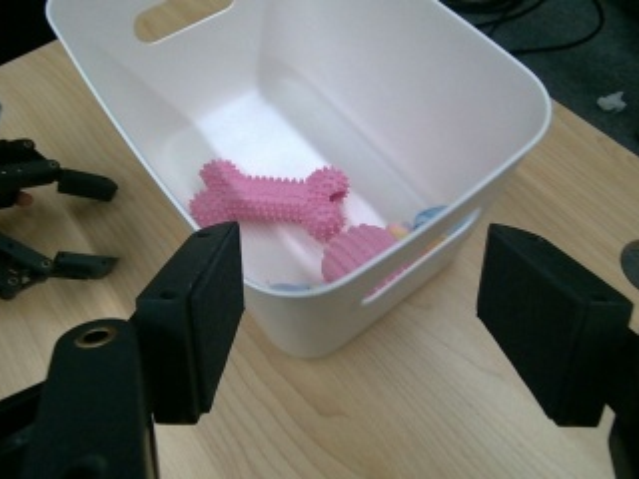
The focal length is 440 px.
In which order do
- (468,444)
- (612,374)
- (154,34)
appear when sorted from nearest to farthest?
(612,374), (468,444), (154,34)

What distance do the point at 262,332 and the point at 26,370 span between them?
0.542 feet

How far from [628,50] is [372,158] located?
4.883 feet

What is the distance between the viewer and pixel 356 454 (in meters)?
0.272

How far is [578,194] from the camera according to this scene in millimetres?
356

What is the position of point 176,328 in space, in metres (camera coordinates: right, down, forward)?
(-0.023, 0.014, 0.070)

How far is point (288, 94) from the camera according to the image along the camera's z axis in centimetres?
40.4

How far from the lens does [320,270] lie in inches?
12.63

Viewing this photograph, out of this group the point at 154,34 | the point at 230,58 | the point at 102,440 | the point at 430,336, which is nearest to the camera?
the point at 102,440

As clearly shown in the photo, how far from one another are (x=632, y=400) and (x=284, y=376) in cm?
24.9

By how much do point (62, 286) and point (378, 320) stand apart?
23.9cm

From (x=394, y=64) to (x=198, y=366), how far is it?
10.95 inches

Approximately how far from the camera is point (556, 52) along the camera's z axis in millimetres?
1375

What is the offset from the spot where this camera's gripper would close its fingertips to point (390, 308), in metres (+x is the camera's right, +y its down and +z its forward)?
(0.038, 0.041, 0.184)

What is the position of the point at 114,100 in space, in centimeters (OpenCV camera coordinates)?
(-14.3, -9.8, 30.6)

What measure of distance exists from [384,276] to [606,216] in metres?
0.255

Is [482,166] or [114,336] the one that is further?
[482,166]

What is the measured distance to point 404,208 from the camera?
34.3 cm

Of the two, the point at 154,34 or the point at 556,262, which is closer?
the point at 556,262

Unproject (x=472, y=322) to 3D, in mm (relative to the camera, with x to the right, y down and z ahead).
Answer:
(109, 59, 308)

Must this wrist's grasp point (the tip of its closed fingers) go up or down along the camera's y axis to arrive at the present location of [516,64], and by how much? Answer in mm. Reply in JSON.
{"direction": "up", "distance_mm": 96}

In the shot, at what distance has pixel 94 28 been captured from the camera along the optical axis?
286 millimetres

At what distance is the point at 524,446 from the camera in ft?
0.887

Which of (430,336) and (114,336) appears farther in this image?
(430,336)

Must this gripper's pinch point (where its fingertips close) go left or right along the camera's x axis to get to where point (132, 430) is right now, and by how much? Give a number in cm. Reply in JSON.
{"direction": "left", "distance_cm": 3.3}

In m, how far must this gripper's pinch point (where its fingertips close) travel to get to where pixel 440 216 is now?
0.081

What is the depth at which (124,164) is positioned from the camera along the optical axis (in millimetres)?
383
